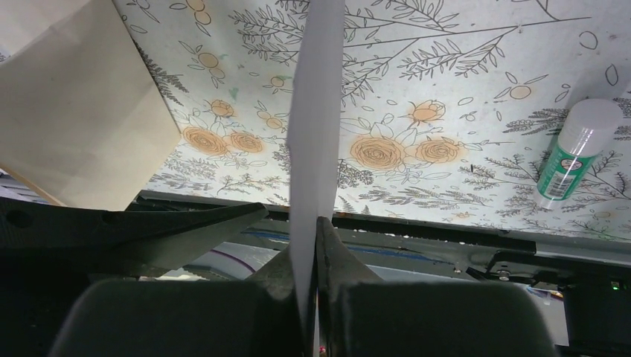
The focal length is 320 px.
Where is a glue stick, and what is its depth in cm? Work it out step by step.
Location: (594, 117)
Opposite edges: (557, 142), (592, 162)
Apparent size = sqrt((592 - 557)^2 + (162 - 142)^2) = 40 px
True size ≈ 2.0 cm
Distance from the camera = focal length * true size / apparent size = 320 * 2.0 / 40 = 16.0 cm
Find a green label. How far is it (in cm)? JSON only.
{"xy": [566, 169], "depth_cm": 17.4}
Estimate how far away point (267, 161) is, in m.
0.281
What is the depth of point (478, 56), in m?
0.150
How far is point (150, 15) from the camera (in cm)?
17.3
